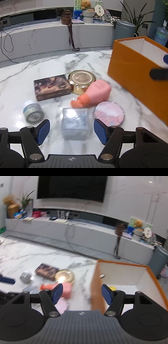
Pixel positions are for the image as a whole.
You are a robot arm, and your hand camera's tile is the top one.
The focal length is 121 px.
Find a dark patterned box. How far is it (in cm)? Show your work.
Location: (52, 87)
Edge pixels: (34, 91), (70, 83)
Size in pixels = √((70 - 34)² + (91 - 83)²) = 37 px
Real size ≈ 8.9 cm
Depth = focal length · real size / size in pixels = 121 · 8.9 / 37 = 29.1 cm
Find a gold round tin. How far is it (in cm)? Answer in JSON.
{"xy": [82, 78], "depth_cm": 30.8}
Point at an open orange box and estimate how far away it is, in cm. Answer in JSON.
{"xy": [152, 88], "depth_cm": 24.5}
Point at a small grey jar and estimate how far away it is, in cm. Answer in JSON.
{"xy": [33, 112], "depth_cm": 22.1}
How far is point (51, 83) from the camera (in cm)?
30.0
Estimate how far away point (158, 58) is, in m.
0.363
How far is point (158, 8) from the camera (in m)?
1.359
